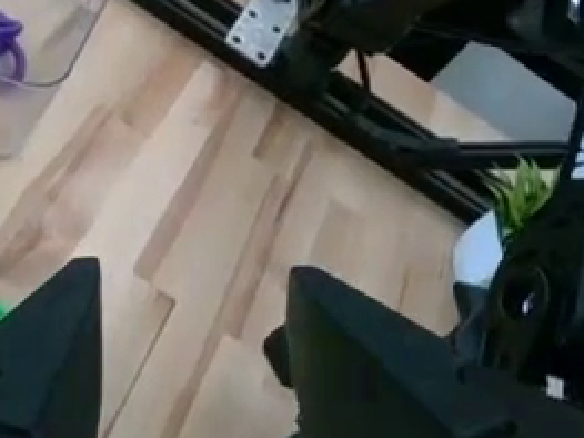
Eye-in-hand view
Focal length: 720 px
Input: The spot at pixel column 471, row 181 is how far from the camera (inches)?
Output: 31.8in.
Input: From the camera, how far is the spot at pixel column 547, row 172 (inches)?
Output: 27.7in.
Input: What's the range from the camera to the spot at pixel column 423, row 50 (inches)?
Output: 42.0in.
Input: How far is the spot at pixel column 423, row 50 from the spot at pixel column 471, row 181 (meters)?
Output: 0.328m.
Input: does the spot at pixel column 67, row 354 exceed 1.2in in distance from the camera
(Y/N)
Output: Y.
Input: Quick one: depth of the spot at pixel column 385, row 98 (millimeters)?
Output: 836mm.
